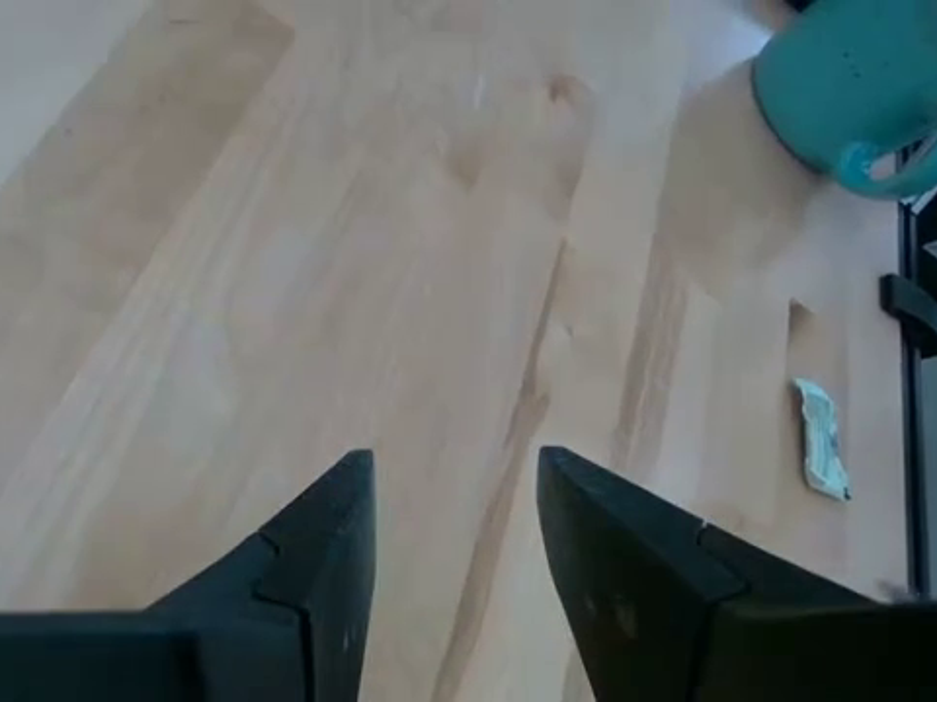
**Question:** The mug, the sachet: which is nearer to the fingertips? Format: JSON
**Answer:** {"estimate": "sachet"}

